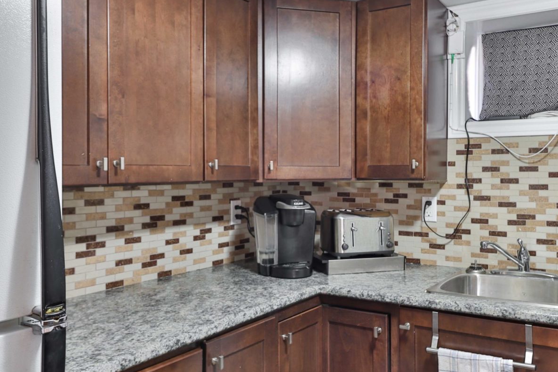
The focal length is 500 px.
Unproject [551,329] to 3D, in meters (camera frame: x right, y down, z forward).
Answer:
(0.92, 0.49, 1.58)

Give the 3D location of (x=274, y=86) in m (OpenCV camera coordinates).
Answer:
(-0.01, -0.46, 2.37)

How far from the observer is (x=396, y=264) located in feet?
7.76

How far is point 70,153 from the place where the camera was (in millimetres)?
1604

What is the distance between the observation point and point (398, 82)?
90.3 inches

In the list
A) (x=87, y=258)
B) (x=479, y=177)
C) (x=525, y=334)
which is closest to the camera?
(x=525, y=334)

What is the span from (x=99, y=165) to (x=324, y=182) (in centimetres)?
145

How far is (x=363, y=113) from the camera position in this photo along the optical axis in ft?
7.85

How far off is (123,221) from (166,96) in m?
0.57

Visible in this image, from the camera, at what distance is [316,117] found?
240cm

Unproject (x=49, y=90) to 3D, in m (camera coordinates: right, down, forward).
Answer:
(-0.39, -0.16, 0.92)

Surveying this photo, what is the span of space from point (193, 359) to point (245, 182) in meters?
1.34

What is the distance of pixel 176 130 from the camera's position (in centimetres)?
195

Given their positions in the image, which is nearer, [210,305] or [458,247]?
[210,305]

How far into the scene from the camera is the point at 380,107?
2.34 meters

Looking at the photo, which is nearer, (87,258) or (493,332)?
(493,332)

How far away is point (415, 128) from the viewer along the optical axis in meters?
2.24

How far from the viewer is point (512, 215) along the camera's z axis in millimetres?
2288

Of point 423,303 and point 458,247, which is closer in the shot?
point 423,303

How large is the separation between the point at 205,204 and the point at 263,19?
0.92 meters

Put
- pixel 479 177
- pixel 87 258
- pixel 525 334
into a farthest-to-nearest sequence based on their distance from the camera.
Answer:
pixel 479 177 → pixel 87 258 → pixel 525 334

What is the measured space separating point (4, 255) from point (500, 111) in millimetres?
2260

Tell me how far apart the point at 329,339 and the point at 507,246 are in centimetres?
98
